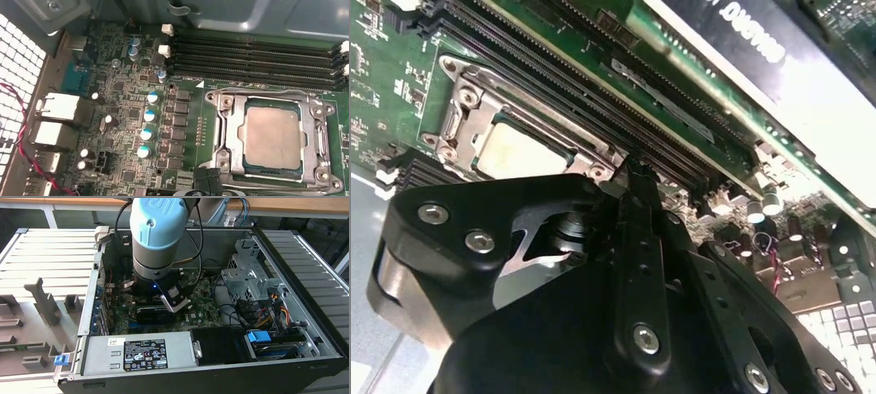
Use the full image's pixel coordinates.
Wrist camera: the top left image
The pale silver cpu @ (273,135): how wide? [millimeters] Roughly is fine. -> 39 mm
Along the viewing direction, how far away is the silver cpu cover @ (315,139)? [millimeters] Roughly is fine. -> 176 mm
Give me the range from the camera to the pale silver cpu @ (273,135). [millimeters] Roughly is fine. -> 176 mm
